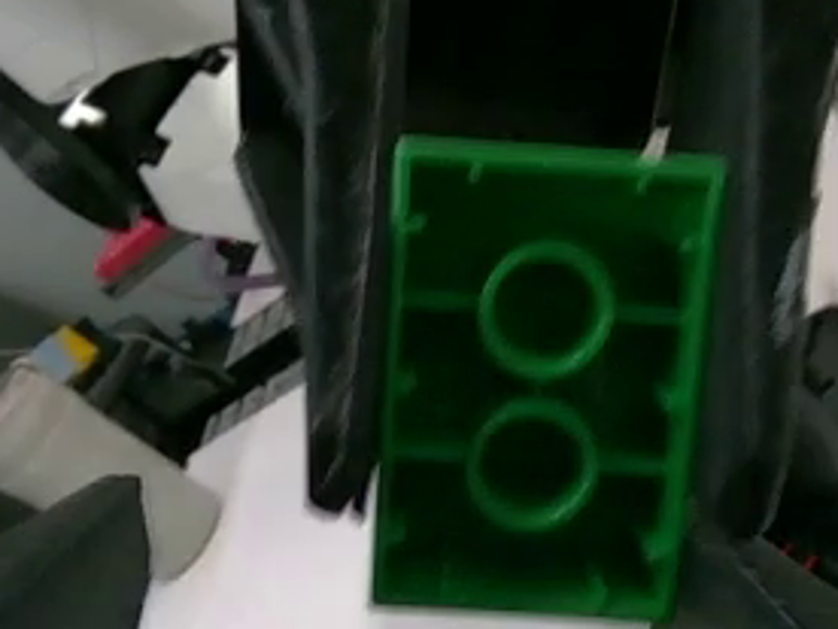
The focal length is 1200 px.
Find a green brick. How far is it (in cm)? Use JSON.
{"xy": [548, 268], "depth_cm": 11.7}
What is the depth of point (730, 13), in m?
0.121
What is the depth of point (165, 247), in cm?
144.6
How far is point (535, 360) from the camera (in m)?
0.118
